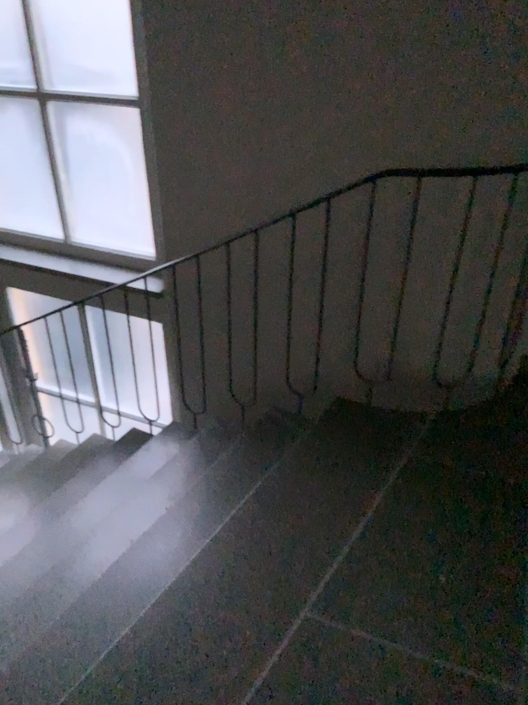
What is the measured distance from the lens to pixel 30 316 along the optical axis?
3826 millimetres

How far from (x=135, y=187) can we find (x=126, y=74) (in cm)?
56

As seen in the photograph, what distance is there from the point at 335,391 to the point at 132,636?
5.45 ft

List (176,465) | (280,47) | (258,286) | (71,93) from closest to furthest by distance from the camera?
(280,47)
(176,465)
(258,286)
(71,93)

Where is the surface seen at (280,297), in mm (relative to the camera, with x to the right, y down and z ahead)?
(84, -227, 2818)

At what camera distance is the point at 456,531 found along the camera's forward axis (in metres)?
1.78

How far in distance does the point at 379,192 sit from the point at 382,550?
1357mm

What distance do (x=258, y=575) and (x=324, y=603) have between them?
0.65 ft

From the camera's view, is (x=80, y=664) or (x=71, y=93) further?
(x=71, y=93)

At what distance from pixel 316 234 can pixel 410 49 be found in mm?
805

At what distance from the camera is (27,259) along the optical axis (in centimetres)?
349

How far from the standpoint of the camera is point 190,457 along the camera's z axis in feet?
8.15

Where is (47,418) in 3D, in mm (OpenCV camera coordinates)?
(-1509, 514, 4113)

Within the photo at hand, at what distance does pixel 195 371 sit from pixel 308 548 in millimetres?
1572

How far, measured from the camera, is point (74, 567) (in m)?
2.05

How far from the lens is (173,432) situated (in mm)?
2977

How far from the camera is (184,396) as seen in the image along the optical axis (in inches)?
125

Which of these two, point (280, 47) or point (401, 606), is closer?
point (401, 606)

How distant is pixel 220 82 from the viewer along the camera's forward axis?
8.00 feet

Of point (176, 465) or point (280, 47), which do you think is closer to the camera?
point (280, 47)

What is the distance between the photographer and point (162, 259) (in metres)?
3.13

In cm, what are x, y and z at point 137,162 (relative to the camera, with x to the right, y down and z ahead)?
(-65, -95, 307)

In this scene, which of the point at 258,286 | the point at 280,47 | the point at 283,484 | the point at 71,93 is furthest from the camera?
the point at 71,93
